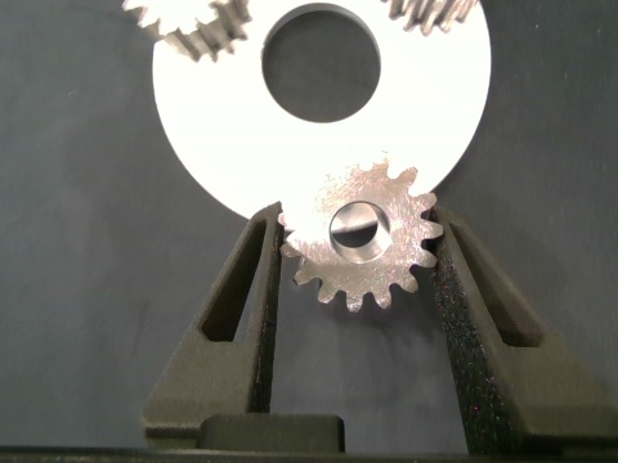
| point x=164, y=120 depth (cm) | 17.6 |
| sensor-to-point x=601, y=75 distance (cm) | 17.4 |
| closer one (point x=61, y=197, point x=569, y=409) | point x=569, y=409 |
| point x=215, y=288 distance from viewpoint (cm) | 8.8 |
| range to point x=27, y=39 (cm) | 18.5 |
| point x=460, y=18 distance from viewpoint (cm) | 17.1 |
